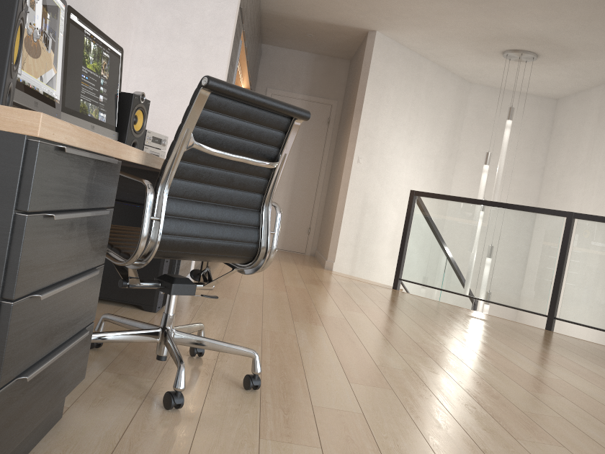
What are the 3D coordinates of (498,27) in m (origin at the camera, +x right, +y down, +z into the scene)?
(1.91, -1.94, 6.25)

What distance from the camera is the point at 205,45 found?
4018 millimetres

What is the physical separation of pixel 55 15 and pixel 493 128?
741 centimetres

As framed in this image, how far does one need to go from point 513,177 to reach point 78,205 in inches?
324

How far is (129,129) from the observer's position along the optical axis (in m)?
3.23

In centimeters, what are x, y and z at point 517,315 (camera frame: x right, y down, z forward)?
(297, 123, 889)

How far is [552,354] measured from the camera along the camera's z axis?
417 centimetres

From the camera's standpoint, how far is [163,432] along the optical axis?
173 centimetres

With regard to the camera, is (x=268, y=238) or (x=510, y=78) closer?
(x=268, y=238)

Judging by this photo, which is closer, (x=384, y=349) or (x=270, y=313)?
(x=384, y=349)

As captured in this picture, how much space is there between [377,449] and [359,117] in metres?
5.53

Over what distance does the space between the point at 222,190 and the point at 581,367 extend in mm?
2836

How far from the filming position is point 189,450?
1644mm

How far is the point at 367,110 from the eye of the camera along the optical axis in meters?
7.16

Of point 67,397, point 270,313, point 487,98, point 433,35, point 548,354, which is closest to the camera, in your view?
point 67,397

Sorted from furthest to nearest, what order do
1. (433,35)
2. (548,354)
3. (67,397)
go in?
(433,35) > (548,354) > (67,397)

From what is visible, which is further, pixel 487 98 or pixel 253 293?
pixel 487 98

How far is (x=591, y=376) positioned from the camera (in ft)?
12.0

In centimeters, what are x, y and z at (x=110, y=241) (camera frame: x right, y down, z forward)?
(-62, 5, 206)

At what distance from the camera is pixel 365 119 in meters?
7.15

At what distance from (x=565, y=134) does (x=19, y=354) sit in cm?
836

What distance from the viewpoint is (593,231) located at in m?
5.22

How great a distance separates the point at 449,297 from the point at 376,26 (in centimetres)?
310
